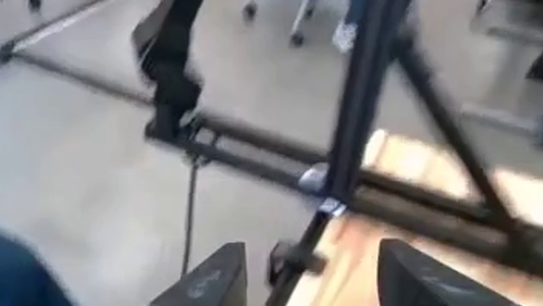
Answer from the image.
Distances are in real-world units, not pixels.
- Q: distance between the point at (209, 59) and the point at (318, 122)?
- 0.66 m
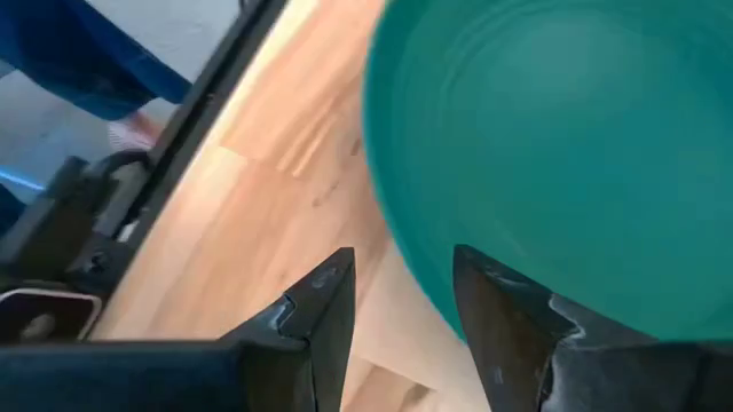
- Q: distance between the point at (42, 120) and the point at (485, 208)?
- 1.01 m
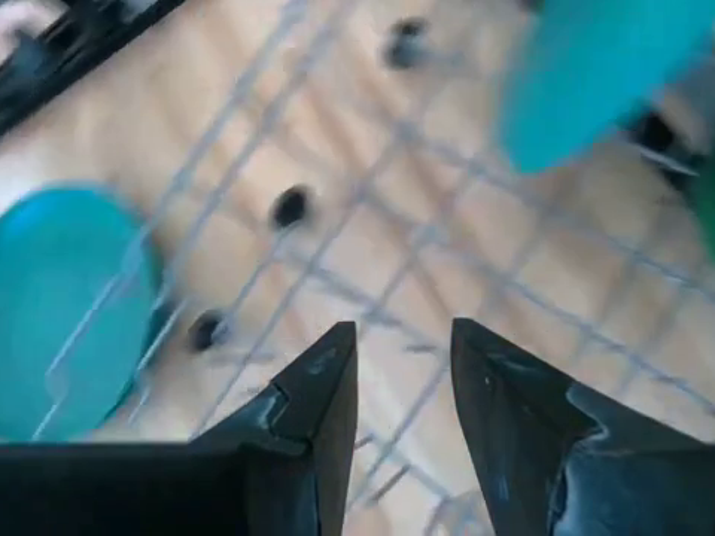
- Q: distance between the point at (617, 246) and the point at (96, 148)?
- 0.53 m
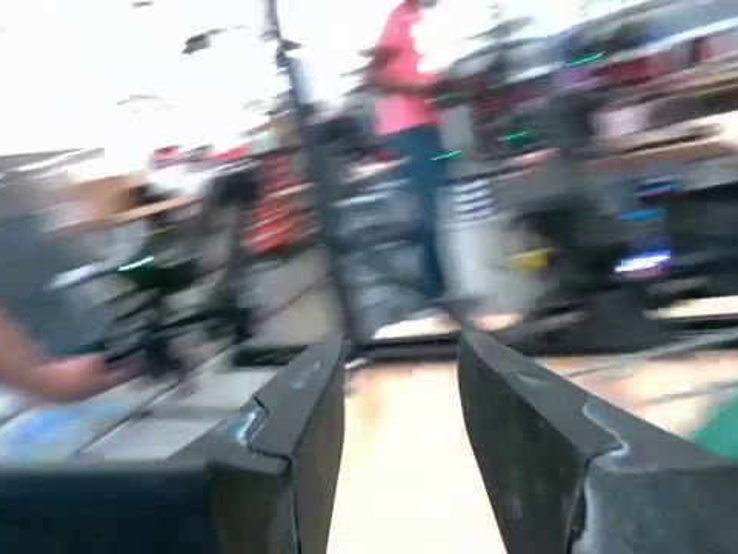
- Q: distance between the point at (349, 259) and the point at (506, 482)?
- 0.71 m
